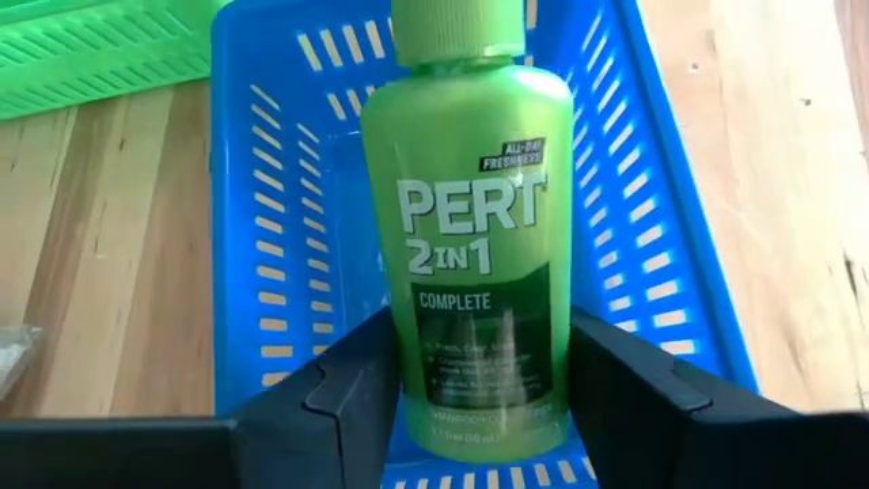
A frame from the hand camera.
Pointing the fingers straight at the blue basket seen at (258,204) calls for a shift of 0.062 m to the left and 0.023 m up.
The forward distance from the fingertips along the gripper's axis to the blue basket seen at (258,204) is 0.023 m.
Measured left/right from the fingertips, the green bottle seen at (467,258) sits 0.006 m to the left.
For the arm to point straight at the green bottle seen at (467,258), its up/down shift in the gripper's own frame is 0.026 m up.
